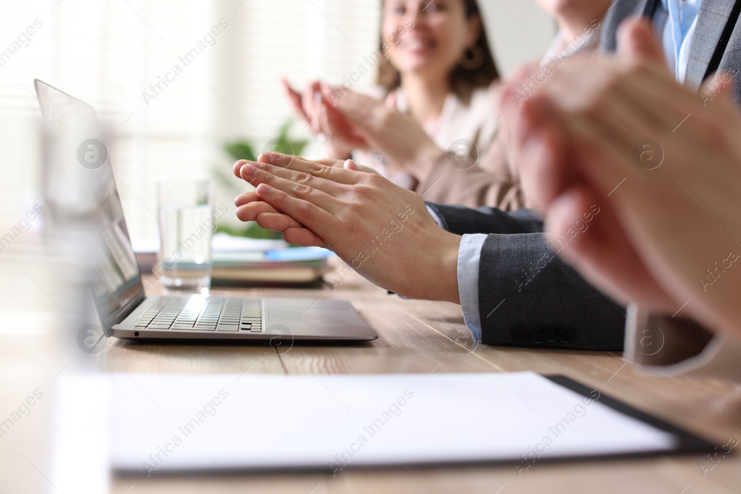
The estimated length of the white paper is 11.6 inches.
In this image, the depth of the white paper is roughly 18.7 inches.
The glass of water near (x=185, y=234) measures 2.2 inches across.
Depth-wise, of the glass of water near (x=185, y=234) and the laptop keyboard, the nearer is the laptop keyboard.
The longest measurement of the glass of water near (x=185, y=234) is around 4.5 inches.
